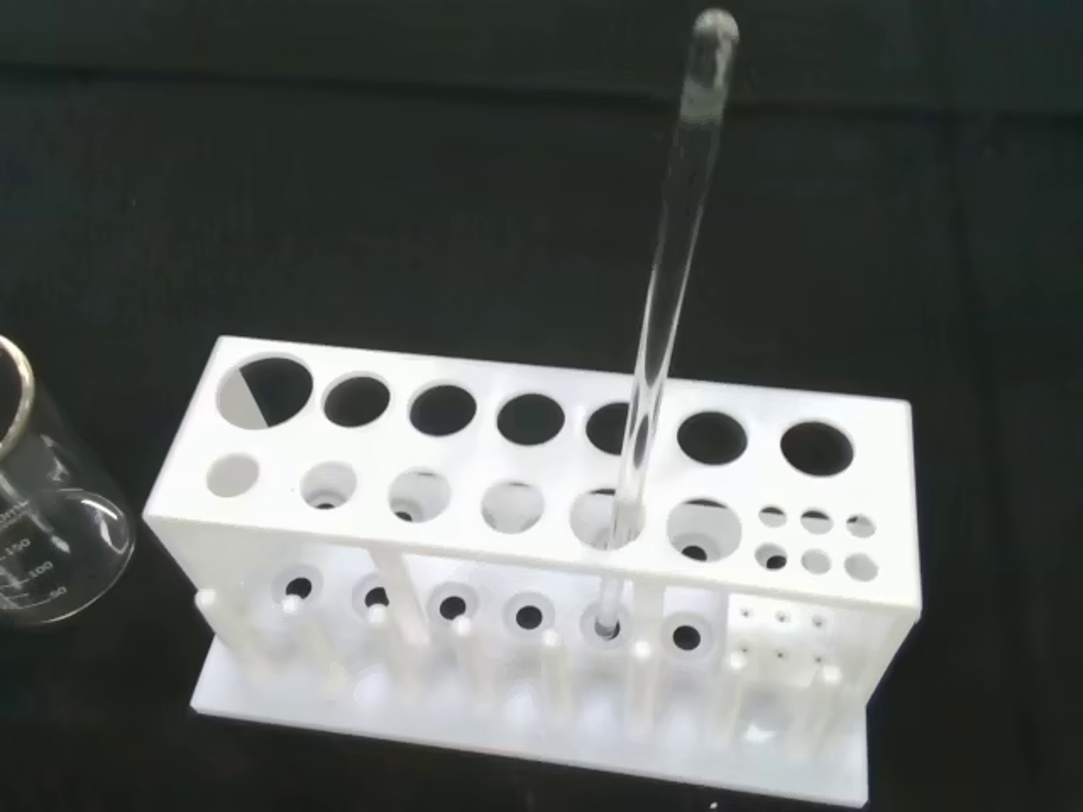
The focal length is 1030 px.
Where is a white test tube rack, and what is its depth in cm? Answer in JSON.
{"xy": [396, 579], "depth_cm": 32.4}
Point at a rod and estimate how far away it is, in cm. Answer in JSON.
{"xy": [694, 148], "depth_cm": 19.5}
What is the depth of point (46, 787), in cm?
35.2
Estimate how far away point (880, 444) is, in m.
0.31
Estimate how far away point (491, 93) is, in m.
0.55
